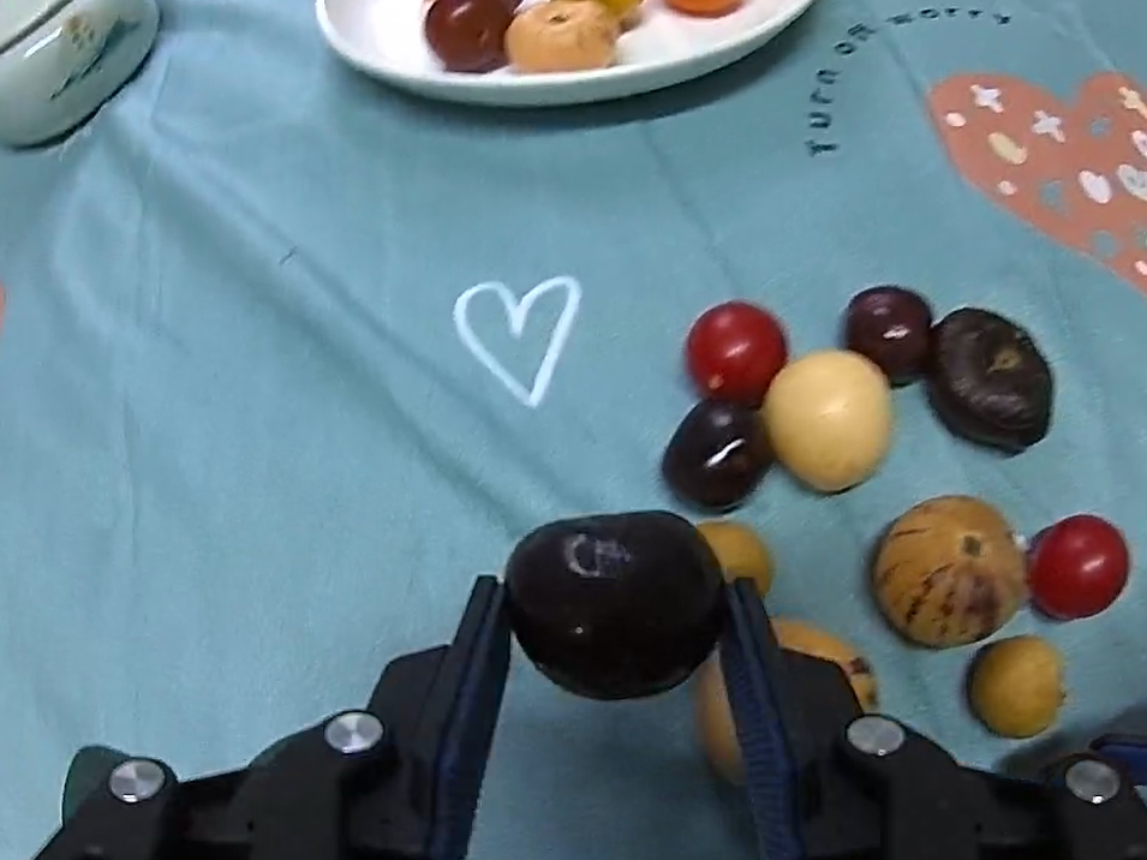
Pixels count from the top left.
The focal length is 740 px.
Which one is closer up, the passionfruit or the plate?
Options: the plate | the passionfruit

the passionfruit

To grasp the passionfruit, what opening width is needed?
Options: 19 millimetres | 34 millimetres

34 millimetres

